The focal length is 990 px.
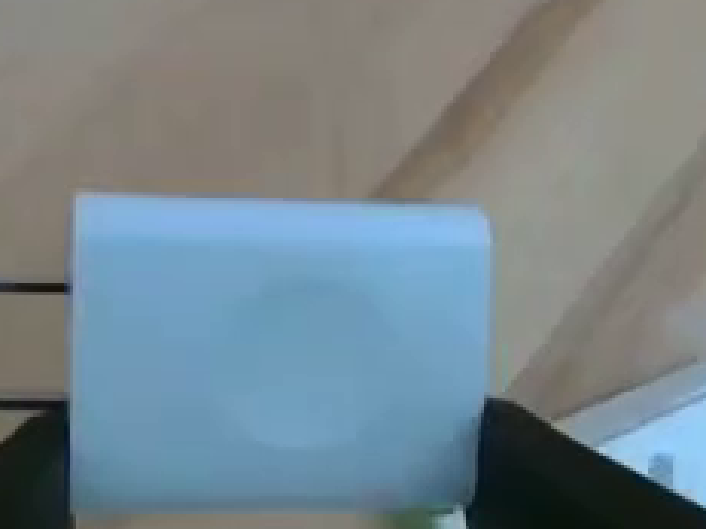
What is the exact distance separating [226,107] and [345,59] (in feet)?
0.081

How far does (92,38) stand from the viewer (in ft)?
0.491

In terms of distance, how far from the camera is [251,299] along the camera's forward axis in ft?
0.307

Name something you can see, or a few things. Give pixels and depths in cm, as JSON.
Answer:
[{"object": "small white plug block", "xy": [275, 354], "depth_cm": 9.4}]

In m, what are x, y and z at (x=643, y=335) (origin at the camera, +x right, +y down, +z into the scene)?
(0.056, 0.014, 0.210)

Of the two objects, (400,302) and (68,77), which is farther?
(68,77)

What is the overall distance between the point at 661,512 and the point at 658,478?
0.110 meters

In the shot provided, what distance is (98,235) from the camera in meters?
0.091

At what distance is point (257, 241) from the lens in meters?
0.094

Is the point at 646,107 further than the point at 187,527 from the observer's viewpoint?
Yes

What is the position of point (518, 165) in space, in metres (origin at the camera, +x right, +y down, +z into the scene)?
(0.030, -0.018, 0.194)

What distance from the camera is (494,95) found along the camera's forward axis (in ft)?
0.627

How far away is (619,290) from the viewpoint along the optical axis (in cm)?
20.7

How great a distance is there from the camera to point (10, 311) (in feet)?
0.466

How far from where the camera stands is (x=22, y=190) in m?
0.143

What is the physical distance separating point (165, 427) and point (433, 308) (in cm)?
2.8

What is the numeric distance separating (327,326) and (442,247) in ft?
0.044

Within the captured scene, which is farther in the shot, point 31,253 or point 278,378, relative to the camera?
point 31,253
